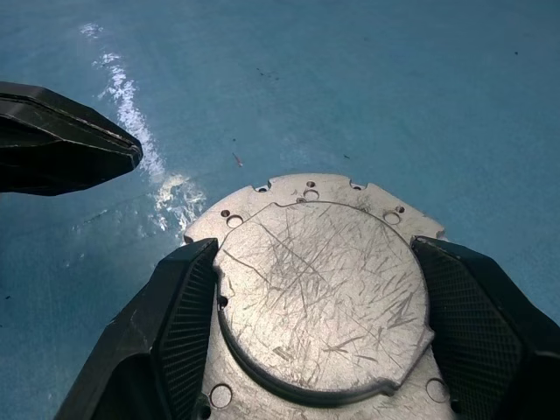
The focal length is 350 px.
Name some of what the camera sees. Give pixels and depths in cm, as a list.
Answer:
- lid [322, 292]: 8.8 cm

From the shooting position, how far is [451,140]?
0.668 feet

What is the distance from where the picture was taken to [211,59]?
0.834 ft

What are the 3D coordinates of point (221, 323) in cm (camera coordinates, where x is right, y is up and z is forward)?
(-1.3, -2.8, 8.7)

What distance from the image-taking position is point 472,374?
7.0cm

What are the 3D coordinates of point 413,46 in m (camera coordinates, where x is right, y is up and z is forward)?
(0.110, 0.131, 0.273)

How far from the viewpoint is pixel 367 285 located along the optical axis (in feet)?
0.290

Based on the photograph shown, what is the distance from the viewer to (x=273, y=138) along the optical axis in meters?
0.204

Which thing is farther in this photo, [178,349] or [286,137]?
[286,137]

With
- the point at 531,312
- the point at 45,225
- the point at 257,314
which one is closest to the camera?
the point at 531,312

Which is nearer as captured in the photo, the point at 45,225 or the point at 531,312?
the point at 531,312

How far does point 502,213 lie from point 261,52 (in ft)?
0.645

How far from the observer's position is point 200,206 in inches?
6.68

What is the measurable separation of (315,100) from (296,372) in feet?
0.624

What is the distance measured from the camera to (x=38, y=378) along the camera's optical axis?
11.8cm

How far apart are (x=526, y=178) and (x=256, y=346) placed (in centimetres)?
17.9

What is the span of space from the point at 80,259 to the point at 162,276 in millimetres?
92

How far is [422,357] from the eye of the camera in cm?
8.0
